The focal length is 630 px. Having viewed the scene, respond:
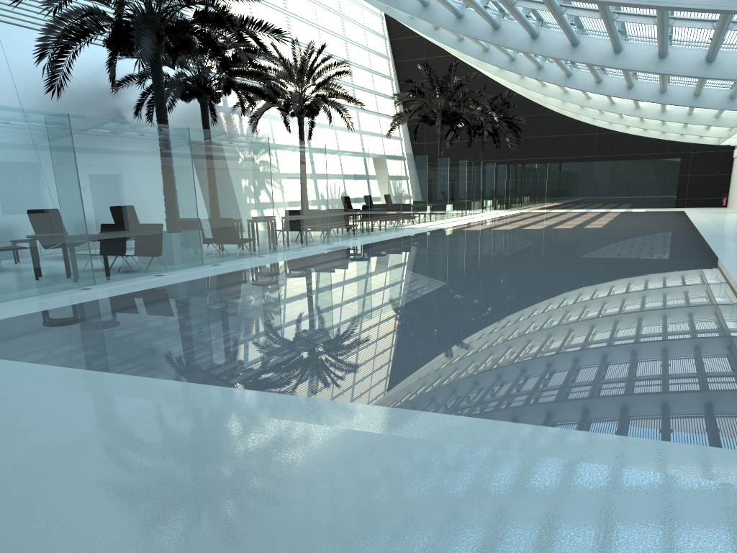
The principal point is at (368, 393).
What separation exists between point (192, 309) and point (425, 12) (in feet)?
37.9

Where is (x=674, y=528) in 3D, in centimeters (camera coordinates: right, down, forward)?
(131, 58, 268)

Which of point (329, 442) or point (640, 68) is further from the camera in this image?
point (640, 68)

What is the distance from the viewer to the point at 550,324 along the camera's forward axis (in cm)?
691

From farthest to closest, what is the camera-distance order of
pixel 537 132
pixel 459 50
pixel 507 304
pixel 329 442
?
pixel 537 132, pixel 459 50, pixel 507 304, pixel 329 442

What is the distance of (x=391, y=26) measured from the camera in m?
39.5

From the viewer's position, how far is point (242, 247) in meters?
14.2

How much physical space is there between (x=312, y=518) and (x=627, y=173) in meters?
38.1

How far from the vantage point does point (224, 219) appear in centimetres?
1346

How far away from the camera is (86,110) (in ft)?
58.9

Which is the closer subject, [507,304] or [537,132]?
[507,304]

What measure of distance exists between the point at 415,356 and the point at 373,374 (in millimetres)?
657

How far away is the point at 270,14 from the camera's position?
27442 mm

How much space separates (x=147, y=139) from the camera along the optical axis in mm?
11231

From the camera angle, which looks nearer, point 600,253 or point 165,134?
point 165,134

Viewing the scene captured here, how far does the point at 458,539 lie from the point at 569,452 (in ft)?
3.94

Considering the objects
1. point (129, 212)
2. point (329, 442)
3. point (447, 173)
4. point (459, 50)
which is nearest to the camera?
point (329, 442)

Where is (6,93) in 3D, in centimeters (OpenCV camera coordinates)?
(-912, -753, 1578)

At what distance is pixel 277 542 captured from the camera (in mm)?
2655

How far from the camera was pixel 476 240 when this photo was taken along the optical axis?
17927 mm

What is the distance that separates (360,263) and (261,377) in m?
8.40

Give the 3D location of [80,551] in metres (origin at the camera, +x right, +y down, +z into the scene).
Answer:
(-1.21, 0.66, 2.63)

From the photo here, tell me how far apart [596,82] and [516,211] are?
18.2 meters
